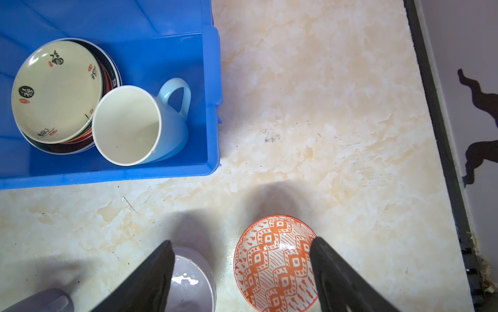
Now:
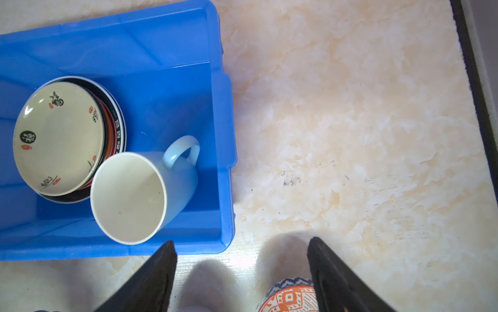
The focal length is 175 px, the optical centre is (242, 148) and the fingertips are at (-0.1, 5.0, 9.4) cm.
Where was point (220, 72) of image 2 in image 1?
[210, 26]
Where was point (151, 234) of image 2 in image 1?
[146, 155]
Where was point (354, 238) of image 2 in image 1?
[325, 186]
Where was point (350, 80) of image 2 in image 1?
[322, 53]
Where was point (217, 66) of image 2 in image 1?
[207, 22]
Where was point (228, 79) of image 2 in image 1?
[216, 32]
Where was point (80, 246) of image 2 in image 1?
[78, 173]
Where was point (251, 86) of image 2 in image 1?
[238, 55]
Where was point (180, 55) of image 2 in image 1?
[176, 24]
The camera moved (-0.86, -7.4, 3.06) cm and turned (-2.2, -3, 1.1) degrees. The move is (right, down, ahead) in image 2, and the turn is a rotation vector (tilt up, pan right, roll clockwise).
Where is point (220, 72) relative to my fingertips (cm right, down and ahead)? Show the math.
Same point in image 1: (210, 26)
Lens distortion: small, but non-square pixels can throw off triangulation
Depth by eye ≈ 18.0 cm
Right of the camera ≈ -2.3 cm
Down from the camera ≈ -7.3 cm
Offset = (right, down, depth) − fingertips = (-2.3, -7.3, 18.0) − (-0.1, 5.0, 9.4) = (-2.2, -12.3, 8.6) cm
Between the fingers? no
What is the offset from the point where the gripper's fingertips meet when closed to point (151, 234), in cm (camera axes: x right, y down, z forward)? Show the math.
Same point in image 1: (146, 155)
Lens distortion: small
Without the rotation = (146, 155) rotated by (2.2, 3, -1.1) degrees = (158, 150)
Parallax in y = 150 − 234 = -84 px
Pixels from centre = 150 − 148 = 2 px
Depth = (focal length × move down − pixels from centre × move ahead) / parallax = (175 × (-7.4) − 2 × 3.06) / (-84) = (-1295 − 6.12) / (-84) = -1301.12 / (-84) = 15.5 cm
Right of the camera ≈ -8.0 cm
Down from the camera ≈ 7.1 cm
Offset = (right, down, depth) − fingertips = (-8.0, 7.1, 15.5) − (-0.1, 5.0, 9.4) = (-7.9, 2.1, 6.1) cm
Between the fingers? no
